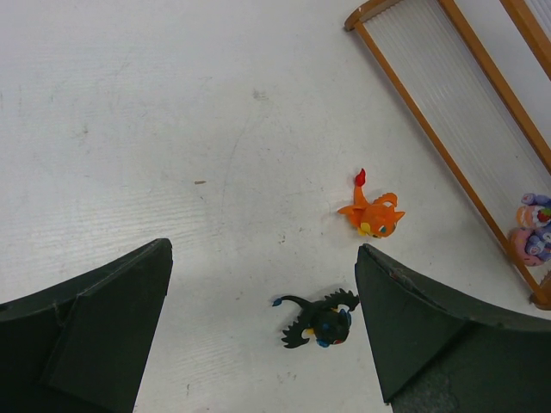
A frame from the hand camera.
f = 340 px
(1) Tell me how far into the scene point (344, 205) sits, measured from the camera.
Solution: 42.2 centimetres
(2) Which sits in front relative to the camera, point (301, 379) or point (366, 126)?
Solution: point (301, 379)
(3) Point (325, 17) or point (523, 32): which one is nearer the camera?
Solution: point (523, 32)
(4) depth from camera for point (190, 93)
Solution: 37.9 centimetres
